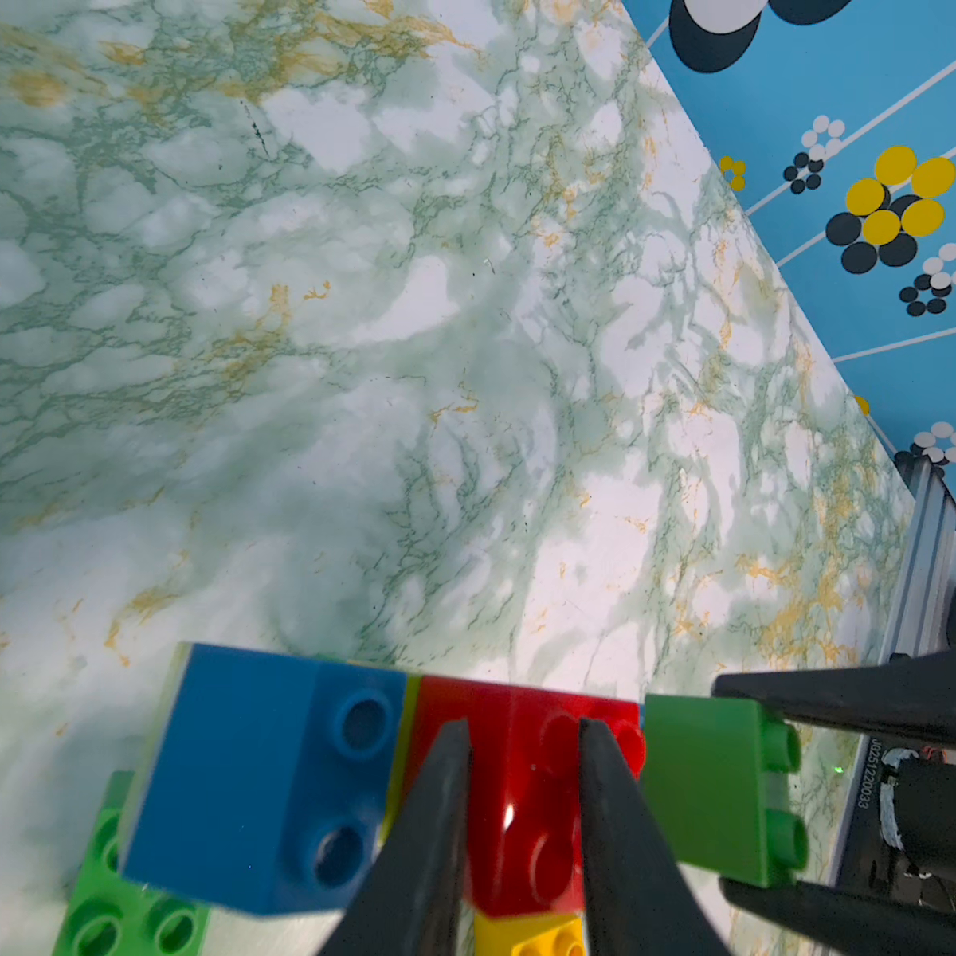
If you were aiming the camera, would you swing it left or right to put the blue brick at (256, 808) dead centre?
Left.

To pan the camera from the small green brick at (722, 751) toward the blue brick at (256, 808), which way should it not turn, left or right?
Right.

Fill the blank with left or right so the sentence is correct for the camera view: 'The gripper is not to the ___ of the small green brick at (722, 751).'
Right.

